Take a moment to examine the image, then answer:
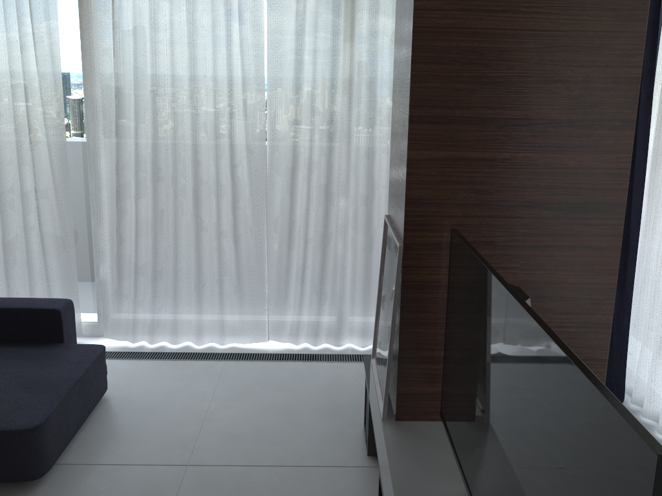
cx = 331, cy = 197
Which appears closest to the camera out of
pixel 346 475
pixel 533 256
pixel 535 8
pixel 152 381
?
pixel 535 8

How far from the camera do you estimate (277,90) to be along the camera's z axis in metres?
3.60

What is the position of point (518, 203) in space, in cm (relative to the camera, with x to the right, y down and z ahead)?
(67, 2, 204)

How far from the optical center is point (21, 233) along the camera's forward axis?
384cm

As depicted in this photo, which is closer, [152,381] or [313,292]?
[152,381]

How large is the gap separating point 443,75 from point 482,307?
32.1 inches

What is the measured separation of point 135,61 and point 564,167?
8.72ft

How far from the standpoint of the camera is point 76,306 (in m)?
3.91

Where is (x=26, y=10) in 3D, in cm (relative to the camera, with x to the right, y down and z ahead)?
(-189, -116, 354)

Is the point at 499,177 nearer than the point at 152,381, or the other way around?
the point at 499,177

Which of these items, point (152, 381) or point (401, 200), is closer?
point (401, 200)

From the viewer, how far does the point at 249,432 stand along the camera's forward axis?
9.67 ft

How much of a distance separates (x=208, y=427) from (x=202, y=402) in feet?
0.84

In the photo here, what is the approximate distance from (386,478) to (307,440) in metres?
1.01

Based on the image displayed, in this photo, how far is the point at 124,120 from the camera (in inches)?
142

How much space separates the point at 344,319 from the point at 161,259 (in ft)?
4.25

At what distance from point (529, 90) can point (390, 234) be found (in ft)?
2.59

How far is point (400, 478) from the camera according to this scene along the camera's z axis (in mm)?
1867

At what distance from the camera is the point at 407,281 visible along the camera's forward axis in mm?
2086

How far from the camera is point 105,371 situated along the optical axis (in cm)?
323

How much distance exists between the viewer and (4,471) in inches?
97.6

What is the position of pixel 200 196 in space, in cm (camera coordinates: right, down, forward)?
(-84, -1, 370)

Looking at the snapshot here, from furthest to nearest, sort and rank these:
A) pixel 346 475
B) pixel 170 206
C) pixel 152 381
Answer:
pixel 170 206, pixel 152 381, pixel 346 475
